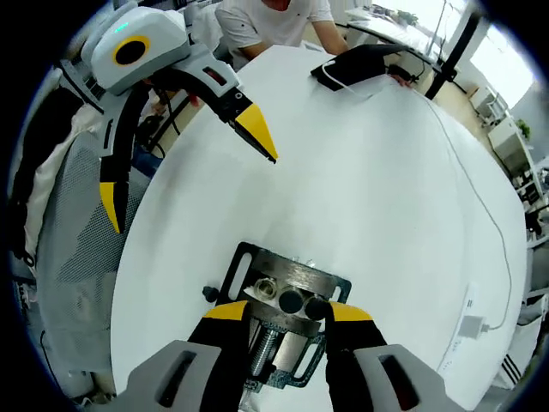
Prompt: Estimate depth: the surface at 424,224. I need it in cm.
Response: 21.1

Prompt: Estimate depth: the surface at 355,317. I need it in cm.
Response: 8.0

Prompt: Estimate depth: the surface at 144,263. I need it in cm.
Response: 19.6

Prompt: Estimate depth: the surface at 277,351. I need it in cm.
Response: 14.7

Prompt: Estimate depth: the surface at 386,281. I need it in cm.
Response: 19.2

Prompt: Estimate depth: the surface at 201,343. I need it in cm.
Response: 6.1

